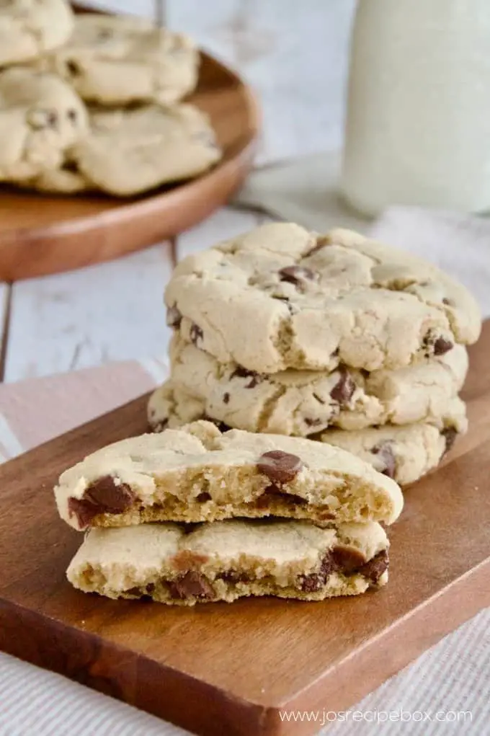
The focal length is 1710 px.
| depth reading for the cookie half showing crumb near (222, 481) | 42.8 cm |
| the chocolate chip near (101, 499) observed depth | 42.7 cm |
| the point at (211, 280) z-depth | 48.9 cm |
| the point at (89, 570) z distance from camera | 42.6 cm |
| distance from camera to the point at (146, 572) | 42.4 cm |
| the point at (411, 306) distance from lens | 48.2 cm |
